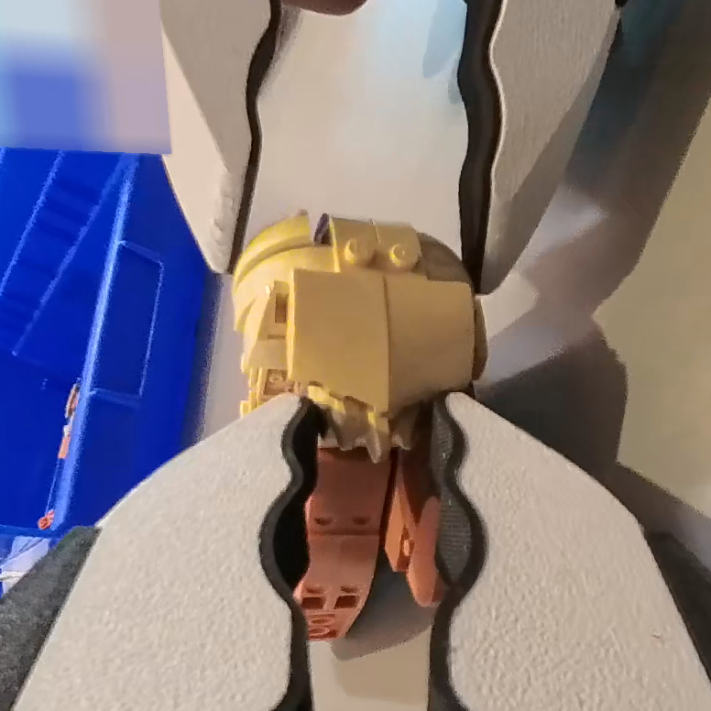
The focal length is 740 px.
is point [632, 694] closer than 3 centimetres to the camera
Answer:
No
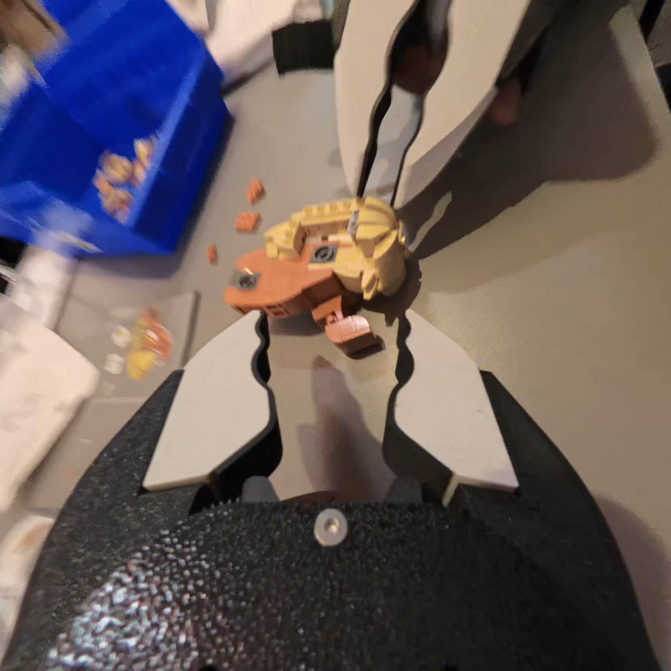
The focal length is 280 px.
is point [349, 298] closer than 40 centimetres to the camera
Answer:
Yes
